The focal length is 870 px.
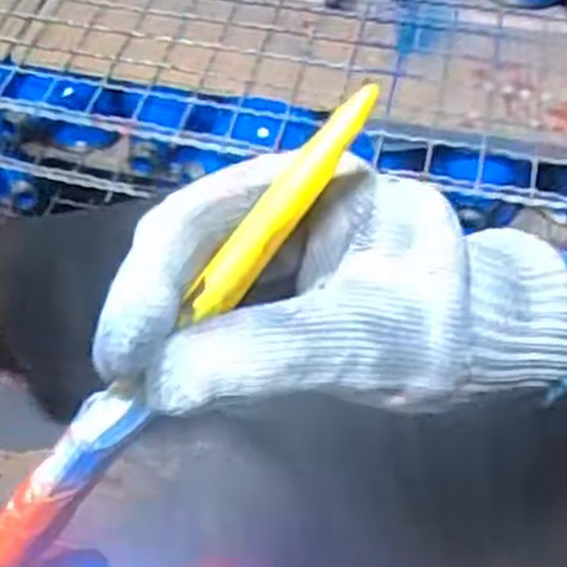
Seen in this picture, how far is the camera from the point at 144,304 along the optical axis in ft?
0.704

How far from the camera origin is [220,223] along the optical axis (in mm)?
227

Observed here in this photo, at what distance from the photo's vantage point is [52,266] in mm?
630

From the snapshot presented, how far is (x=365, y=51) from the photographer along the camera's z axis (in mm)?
703

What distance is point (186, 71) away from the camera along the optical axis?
67.1cm

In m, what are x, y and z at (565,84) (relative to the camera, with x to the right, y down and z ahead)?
(0.201, -0.143, 0.683)

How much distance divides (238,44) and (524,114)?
21.9 centimetres

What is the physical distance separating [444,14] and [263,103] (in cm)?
18.0

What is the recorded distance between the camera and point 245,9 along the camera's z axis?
0.730 m

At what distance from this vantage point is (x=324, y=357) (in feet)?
0.758

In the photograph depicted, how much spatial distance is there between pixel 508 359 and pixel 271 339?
7.7cm

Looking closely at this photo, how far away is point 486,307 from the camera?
25.7cm

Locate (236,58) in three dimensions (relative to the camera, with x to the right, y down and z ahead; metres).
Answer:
(-0.039, -0.171, 0.682)

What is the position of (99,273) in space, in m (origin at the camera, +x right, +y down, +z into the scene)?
(-0.139, -0.007, 0.641)

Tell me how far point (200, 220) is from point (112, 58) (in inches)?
19.09

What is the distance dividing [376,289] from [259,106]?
44.4cm

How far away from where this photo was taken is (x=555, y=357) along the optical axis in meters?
0.271
